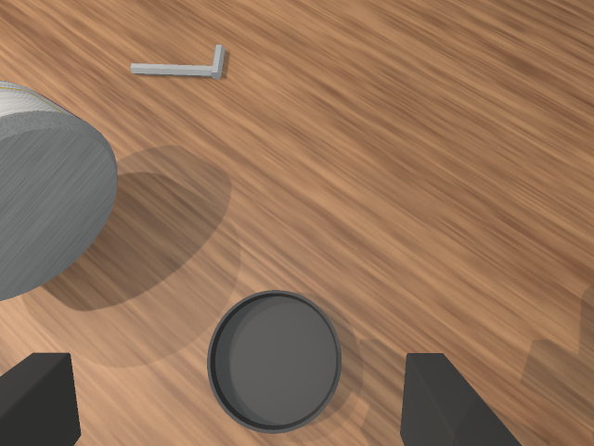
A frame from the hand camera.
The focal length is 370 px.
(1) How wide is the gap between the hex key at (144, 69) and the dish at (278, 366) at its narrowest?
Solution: around 0.130 meters
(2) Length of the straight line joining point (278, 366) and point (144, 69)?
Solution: around 0.181 meters
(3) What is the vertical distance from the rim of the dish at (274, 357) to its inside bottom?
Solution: around 0.009 meters
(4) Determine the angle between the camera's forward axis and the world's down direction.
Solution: around 20°
